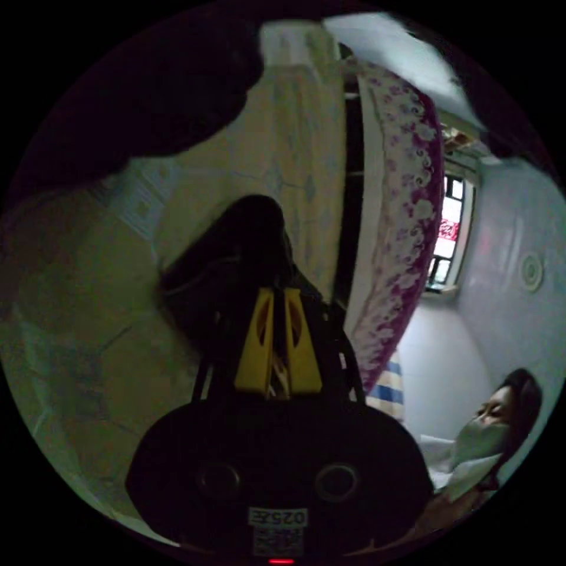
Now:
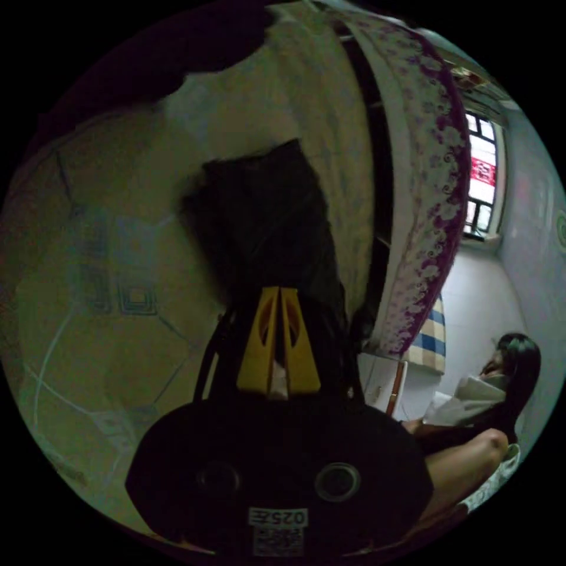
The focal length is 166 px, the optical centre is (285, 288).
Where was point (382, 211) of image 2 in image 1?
[342, 277]
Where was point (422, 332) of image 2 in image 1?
[379, 383]
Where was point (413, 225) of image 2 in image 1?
[371, 293]
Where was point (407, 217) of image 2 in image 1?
[366, 285]
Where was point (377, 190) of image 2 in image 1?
[340, 257]
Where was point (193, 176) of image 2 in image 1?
[138, 294]
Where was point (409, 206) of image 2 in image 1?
[369, 275]
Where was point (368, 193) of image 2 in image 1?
[331, 260]
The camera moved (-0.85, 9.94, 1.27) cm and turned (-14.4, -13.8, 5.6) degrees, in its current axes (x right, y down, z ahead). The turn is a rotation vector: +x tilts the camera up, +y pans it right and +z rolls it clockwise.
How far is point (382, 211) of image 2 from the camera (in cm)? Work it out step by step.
Same point in image 1: (342, 277)
Lens distortion: too large to triangulate
Depth ≈ 78.9 cm
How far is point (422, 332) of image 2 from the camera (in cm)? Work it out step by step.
Same point in image 1: (379, 383)
Lens distortion: too large to triangulate
Depth ≈ 163.9 cm
